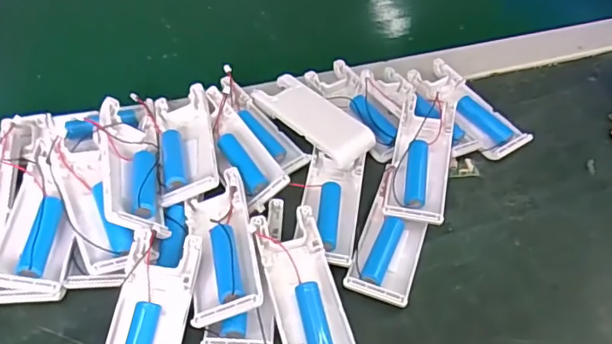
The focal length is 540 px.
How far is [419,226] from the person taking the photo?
361 mm

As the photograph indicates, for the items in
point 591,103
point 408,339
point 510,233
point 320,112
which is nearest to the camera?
point 408,339

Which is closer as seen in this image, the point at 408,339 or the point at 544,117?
the point at 408,339

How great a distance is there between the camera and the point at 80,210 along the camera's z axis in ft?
1.081

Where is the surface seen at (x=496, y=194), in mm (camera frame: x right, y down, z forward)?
(137, 16, 390)

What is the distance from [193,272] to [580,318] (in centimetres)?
23.3

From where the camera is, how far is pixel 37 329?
0.306m

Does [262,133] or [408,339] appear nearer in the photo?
[408,339]

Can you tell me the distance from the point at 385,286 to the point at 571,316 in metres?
0.114

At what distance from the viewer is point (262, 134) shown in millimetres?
397

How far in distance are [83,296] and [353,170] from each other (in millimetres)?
195

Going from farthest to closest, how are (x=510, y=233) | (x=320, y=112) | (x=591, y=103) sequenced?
1. (x=591, y=103)
2. (x=320, y=112)
3. (x=510, y=233)

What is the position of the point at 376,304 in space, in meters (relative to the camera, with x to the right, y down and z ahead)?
(0.042, 0.080, 0.325)

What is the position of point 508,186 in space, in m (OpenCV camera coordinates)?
(0.148, 0.011, 0.395)

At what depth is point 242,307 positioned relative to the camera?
0.290 meters

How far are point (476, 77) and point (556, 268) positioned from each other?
189 millimetres

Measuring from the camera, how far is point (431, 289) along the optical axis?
0.336m

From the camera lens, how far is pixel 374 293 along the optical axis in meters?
0.324

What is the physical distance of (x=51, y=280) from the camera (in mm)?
305

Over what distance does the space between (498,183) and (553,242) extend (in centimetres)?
5.7

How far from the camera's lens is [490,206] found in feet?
1.255

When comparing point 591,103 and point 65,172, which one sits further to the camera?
point 591,103

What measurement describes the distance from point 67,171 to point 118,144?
0.116 ft
